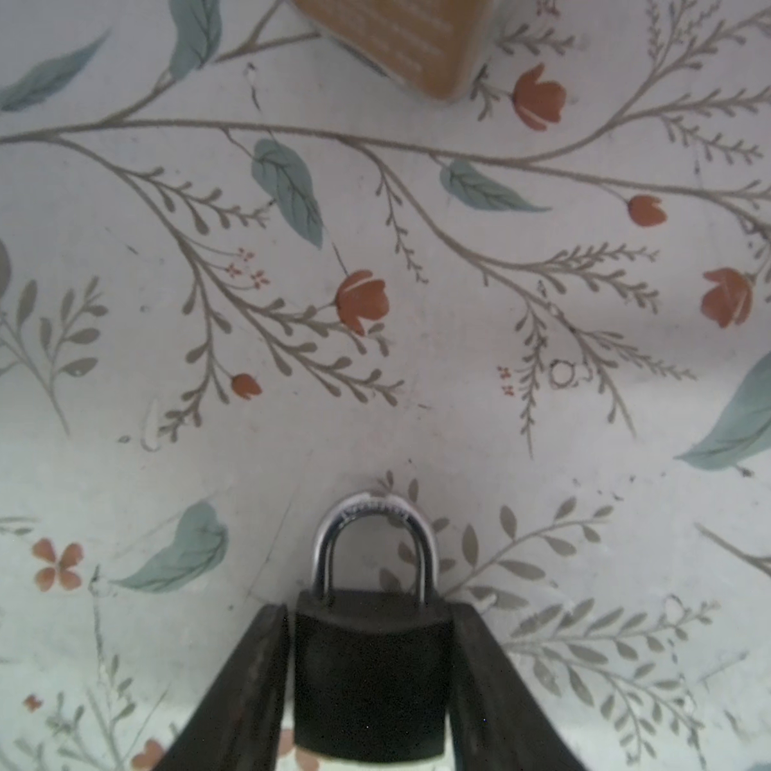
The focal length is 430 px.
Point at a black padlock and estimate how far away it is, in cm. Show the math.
Pixel: (374, 640)
Opposite edges: (295, 626), (452, 628)
Size in pixels = sqrt((452 - 295)^2 + (628 - 626)^2) = 157 px
Physical size: about 3.1 cm
Depth = focal length * physical size / size in pixels = 430 * 3.1 / 157 = 8.5 cm
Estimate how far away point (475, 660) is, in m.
0.075
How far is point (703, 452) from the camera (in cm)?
9.4
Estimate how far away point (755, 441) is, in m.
0.093
